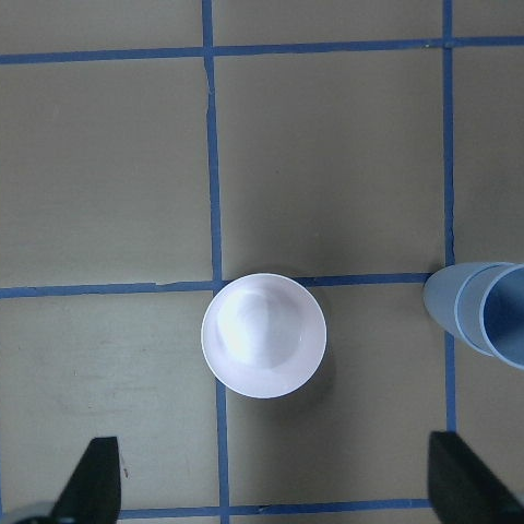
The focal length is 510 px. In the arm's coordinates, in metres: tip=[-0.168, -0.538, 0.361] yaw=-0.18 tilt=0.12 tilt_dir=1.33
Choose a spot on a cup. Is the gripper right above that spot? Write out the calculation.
Cup: at (503, 308)
Going straight down, the gripper lands at: (244, 322)
Error right in the image ≈ 0.243 m
Error up in the image ≈ 0.014 m
Image right, in the arm's axes = (cos(yaw), sin(yaw)) = (cos(-0.18), sin(-0.18)) = (0.984, -0.179)
Image up, in the arm's axes = (-sin(yaw), cos(yaw)) = (0.179, 0.984)
Move = error right × image right + error up × image up = 0.243 × (0.984, -0.179) + 0.014 × (0.179, 0.984) = (0.242, -0.030) m
Goal = tip + move = (-0.168, -0.538) + (0.242, -0.030) = (0.074, -0.568) m
Distance to move = √(0.242² + (-0.030)²) = 0.244 m
Lined up (within 0.02 m)? 0.244 ≥ 0.02, so no
